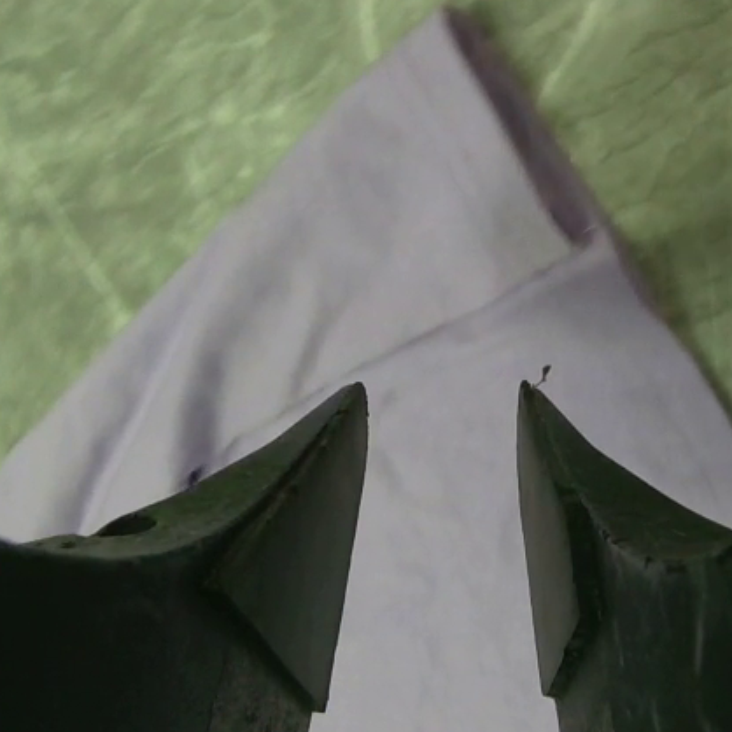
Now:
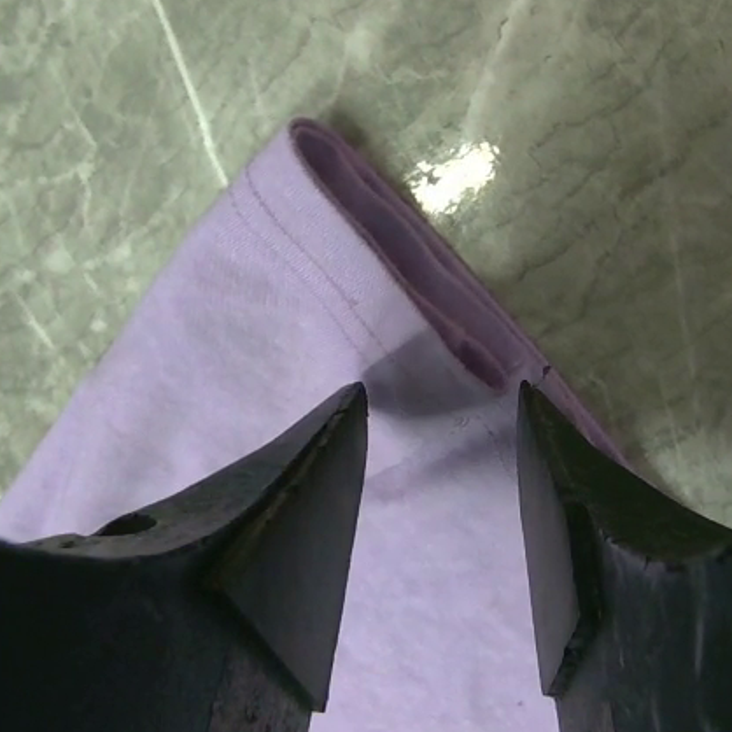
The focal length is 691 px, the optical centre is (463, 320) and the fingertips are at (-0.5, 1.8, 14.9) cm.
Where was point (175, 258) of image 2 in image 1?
[319, 121]
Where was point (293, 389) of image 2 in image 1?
[403, 232]
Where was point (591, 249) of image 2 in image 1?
[666, 140]
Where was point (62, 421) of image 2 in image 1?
[193, 259]
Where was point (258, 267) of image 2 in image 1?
[392, 127]
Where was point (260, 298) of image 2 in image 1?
[389, 152]
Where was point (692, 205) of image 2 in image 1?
out of view
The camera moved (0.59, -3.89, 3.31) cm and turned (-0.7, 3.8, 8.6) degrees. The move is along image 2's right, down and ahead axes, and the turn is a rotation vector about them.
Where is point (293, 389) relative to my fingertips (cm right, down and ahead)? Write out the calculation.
Match in image 1: (403, 232)
Lens distortion: small
Without the rotation = (403, 232) rotated by (0.7, -3.8, -8.6) degrees = (343, 236)
Shift in y = 236 - 389 = -153 px
Pixels from centre = 236 - 320 = -84 px
Depth = (focal length * move down - pixels from centre * move ahead) / shift = (691 * (-3.89) - (-84) * 3.31) / (-153) = (-2687.99 - (-278.04)) / (-153) = -2409.95 / (-153) = 15.8 cm
Right of the camera = (x - centre x) * depth / focal length = (293 - 463) * 15.8 / 691 = -3.9 cm
Down from the camera = (y - centre y) * depth / focal length = (389 - 320) * 15.8 / 691 = 1.6 cm
From the fingertips = (right, down, depth) - fingertips = (-3.9, 1.6, 15.8) - (-0.5, 1.8, 14.9) = (-3.4, -0.2, 0.9) cm
Between the fingers? maybe
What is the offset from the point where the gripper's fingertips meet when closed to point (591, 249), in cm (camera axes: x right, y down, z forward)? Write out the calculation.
Match in image 1: (666, 140)
Lens distortion: small
Without the rotation = (666, 140) rotated by (0.7, -3.8, -8.6) degrees = (589, 109)
Shift in y = 109 - 249 = -140 px
Pixels from centre = 109 - 320 = -211 px
Depth = (focal length * move down - pixels from centre * move ahead) / shift = (691 * (-3.89) - (-211) * 3.31) / (-140) = (-2687.99 - (-698.41)) / (-140) = -1989.58 / (-140) = 14.2 cm
Right of the camera = (x - centre x) * depth / focal length = (591 - 463) * 14.2 / 691 = 2.6 cm
Down from the camera = (y - centre y) * depth / focal length = (249 - 320) * 14.2 / 691 = -1.5 cm
From the fingertips = (right, down, depth) - fingertips = (2.6, -1.5, 14.2) - (-0.5, 1.8, 14.9) = (3.1, -3.3, -0.7) cm
Between the fingers? no
